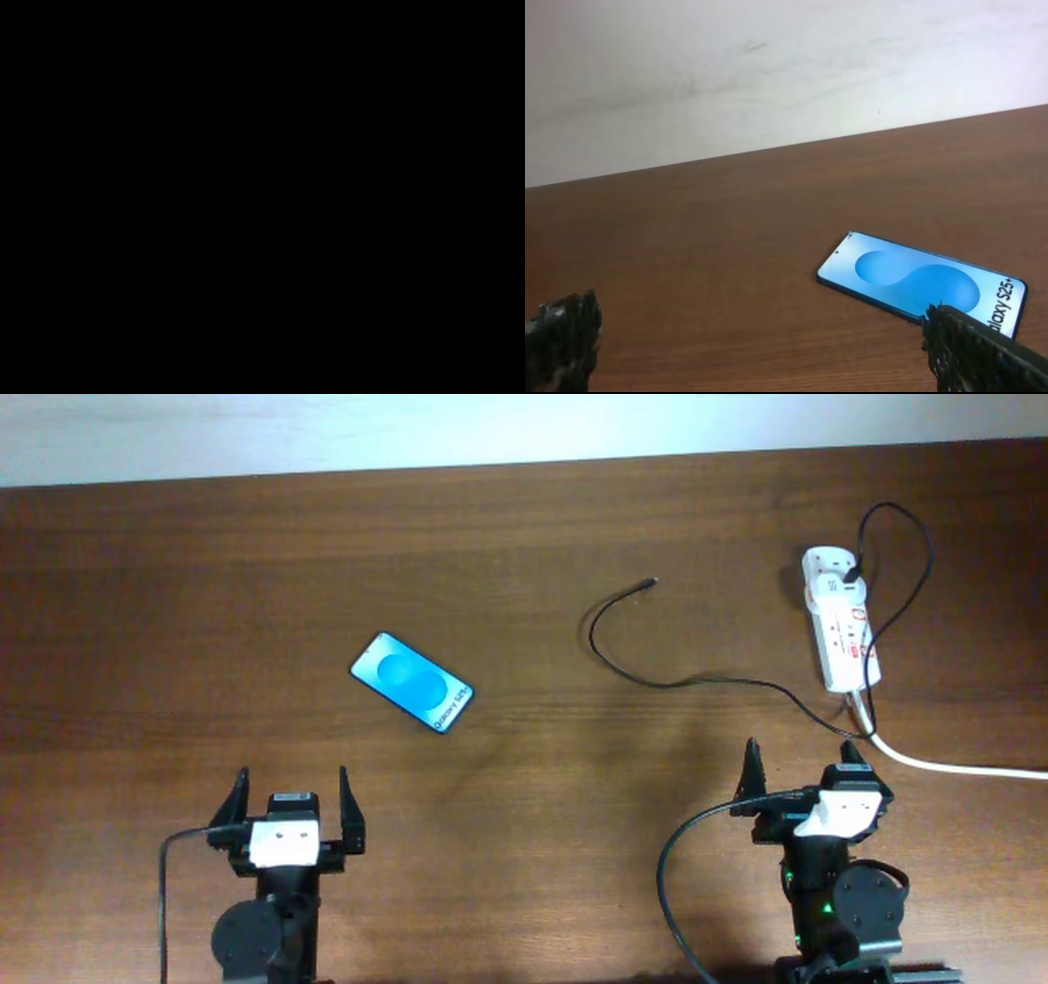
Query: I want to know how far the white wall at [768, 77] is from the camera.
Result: 56.7 cm
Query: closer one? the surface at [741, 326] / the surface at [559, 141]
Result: the surface at [741, 326]
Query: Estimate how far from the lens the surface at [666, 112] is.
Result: 59.5 cm
